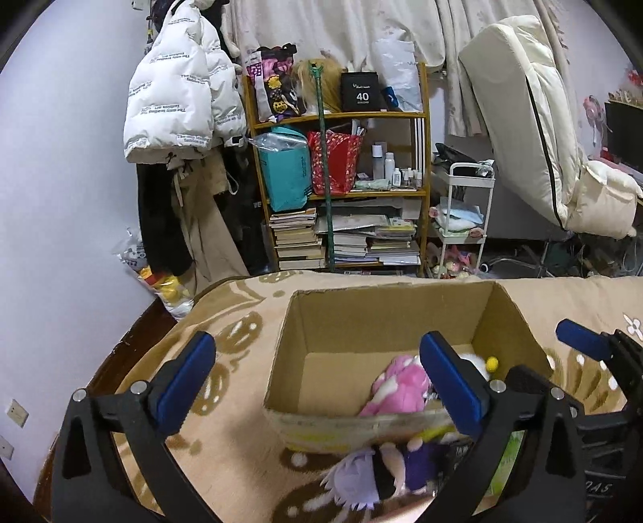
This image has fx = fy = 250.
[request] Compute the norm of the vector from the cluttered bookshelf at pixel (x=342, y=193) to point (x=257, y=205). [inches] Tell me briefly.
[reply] Close to 15.2 inches.
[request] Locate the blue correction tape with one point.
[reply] This photo doesn't show any blue correction tape.
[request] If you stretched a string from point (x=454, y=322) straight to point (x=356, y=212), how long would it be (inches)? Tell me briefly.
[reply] Straight line: 33.1 inches.
